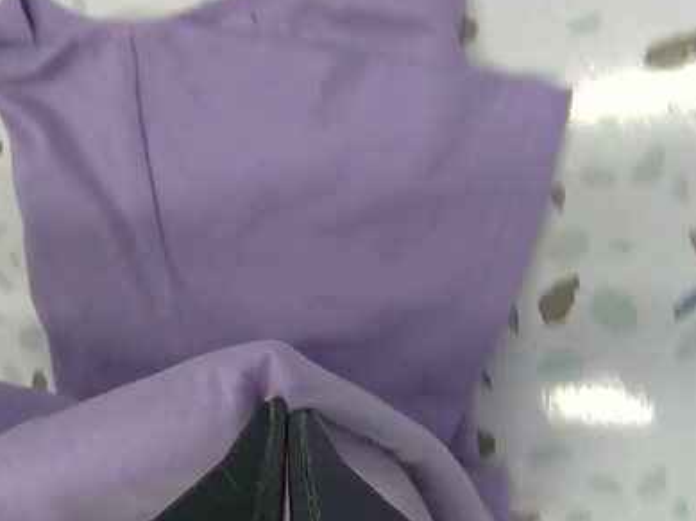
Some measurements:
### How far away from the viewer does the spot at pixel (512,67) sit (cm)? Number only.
27.1

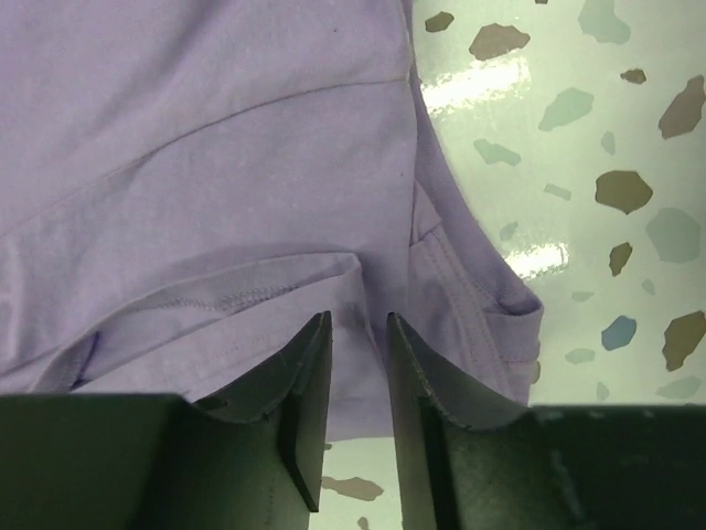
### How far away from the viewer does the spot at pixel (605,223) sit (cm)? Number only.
16.8

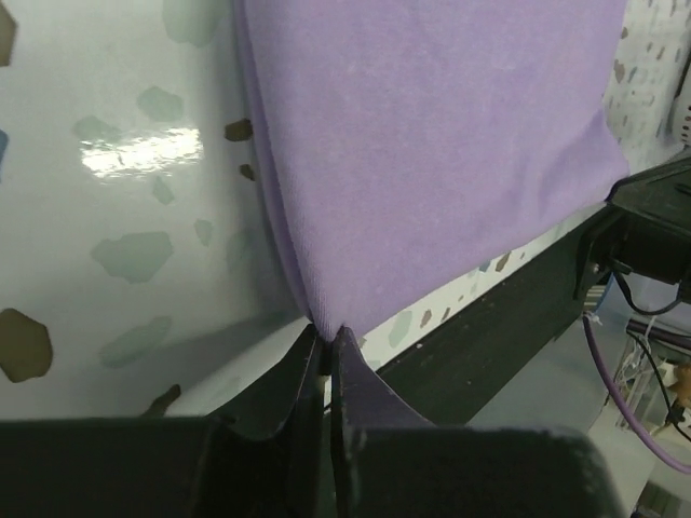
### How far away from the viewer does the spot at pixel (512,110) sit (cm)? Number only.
19.7

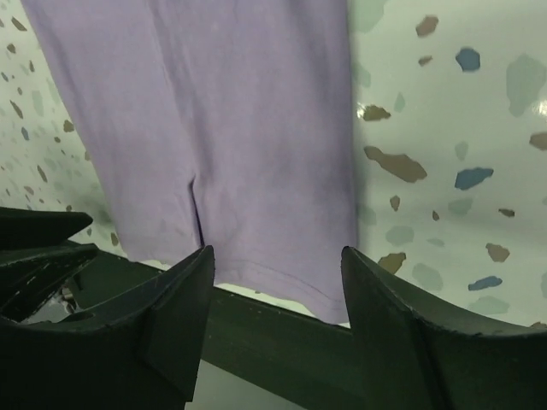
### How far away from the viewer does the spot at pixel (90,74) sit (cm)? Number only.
24.5

